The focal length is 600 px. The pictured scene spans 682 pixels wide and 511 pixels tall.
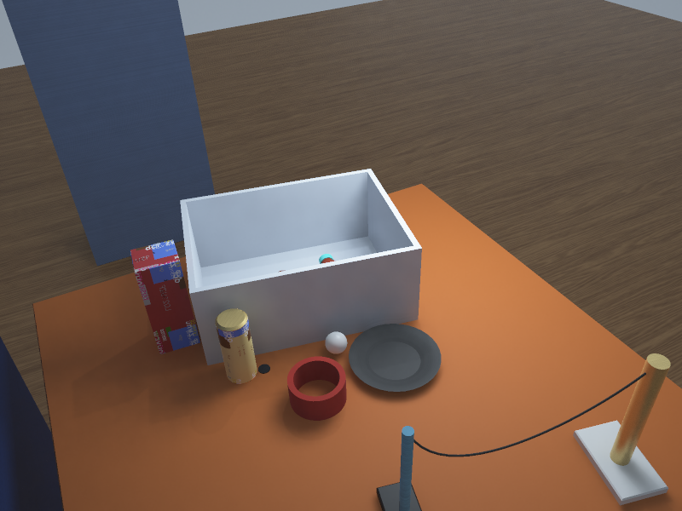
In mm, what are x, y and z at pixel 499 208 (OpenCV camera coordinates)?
(741, -222, 2816)

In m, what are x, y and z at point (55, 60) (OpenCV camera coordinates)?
(-0.986, -0.677, 2.080)

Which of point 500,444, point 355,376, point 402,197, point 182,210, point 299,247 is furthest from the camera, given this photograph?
point 402,197

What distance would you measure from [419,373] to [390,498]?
0.801 ft

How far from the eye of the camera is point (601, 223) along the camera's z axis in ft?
8.810

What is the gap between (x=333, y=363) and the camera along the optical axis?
3.293ft

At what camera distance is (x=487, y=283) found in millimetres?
1227

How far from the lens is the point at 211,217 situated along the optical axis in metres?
1.235

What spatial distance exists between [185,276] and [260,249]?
169 millimetres

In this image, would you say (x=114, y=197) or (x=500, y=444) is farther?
(x=114, y=197)

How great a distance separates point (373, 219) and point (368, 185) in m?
0.074

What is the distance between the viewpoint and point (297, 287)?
102.4cm

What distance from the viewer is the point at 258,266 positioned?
1297 mm

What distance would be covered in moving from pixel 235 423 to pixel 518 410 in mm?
458

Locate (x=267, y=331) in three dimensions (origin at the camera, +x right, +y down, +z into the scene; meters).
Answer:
(-0.131, 0.135, 1.066)

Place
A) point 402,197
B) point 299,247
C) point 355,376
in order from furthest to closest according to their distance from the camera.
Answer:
1. point 402,197
2. point 299,247
3. point 355,376

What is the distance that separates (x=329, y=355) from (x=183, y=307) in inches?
10.73

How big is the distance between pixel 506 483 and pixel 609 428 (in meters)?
0.189

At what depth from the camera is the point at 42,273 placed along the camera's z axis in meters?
2.546

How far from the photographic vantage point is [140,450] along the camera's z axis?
3.074ft

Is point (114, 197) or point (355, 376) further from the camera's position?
point (114, 197)

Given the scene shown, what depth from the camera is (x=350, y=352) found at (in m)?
1.067

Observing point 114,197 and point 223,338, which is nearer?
point 223,338
